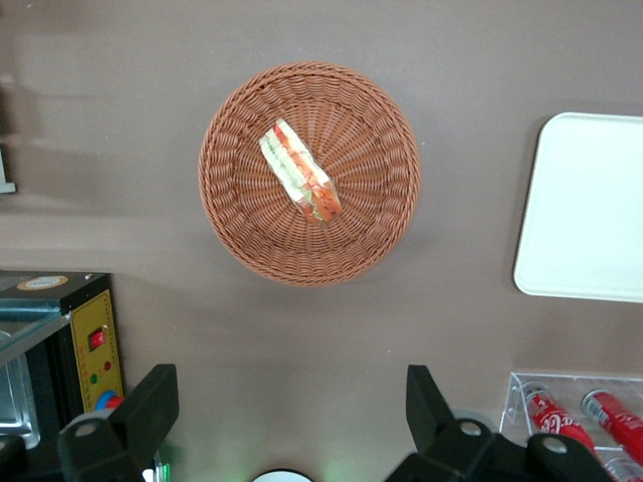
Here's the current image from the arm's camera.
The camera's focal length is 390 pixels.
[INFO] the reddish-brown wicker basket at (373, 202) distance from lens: 56.3 centimeters
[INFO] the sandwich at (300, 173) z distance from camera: 45.8 centimeters
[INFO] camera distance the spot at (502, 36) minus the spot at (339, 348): -11.7 centimeters
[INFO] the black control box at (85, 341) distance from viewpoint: 55.0 centimeters
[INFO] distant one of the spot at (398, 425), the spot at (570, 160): the spot at (398, 425)
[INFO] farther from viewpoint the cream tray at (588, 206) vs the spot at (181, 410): the spot at (181, 410)
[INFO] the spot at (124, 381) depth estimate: 65.9 centimeters
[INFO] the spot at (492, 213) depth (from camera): 57.4 centimeters
